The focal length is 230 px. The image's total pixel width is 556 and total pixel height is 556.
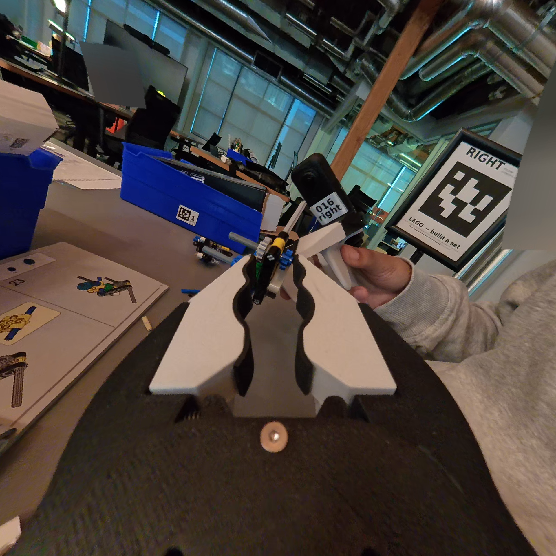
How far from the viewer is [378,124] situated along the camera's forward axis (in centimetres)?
456.8

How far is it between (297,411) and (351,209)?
235 millimetres

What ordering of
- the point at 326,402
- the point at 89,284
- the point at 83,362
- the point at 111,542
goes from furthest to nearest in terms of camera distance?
the point at 89,284, the point at 83,362, the point at 326,402, the point at 111,542

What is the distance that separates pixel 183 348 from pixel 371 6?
14.865 ft

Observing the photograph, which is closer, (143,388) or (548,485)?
(143,388)

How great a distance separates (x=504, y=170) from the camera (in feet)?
1.989

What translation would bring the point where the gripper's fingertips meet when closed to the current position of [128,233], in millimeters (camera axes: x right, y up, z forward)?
(-234, 55, 212)

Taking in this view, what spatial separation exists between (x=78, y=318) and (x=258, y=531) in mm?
230

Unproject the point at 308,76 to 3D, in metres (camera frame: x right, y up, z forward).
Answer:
(0.631, 4.135, 4.775)

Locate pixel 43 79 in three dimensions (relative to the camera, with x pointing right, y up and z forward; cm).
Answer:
(-159.3, 135.2, 158.7)

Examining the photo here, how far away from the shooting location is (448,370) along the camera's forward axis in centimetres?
25.8

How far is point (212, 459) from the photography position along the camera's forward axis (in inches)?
1.84

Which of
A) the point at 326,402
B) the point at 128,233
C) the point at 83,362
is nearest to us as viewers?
the point at 326,402

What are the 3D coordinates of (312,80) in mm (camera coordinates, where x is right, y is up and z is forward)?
(709, 4085, 4822)

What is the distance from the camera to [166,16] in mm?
4940

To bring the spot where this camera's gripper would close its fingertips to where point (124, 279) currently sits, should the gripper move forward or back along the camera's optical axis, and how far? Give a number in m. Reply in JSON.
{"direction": "forward", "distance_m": 0.114}

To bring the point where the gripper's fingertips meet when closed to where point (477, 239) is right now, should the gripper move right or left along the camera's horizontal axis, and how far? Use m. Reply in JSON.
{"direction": "right", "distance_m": 0.562}

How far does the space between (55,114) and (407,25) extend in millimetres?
4661

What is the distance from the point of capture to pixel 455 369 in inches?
10.05

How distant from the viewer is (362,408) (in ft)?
0.199

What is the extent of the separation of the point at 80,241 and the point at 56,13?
23.652 feet

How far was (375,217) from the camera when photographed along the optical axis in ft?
15.940

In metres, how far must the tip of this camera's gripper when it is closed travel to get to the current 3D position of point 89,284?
0.209

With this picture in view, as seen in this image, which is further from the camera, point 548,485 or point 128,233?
point 128,233

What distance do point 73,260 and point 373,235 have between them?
447.4cm

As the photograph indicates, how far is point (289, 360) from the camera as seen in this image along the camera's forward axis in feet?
0.948

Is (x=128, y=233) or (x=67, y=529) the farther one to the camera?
(x=128, y=233)
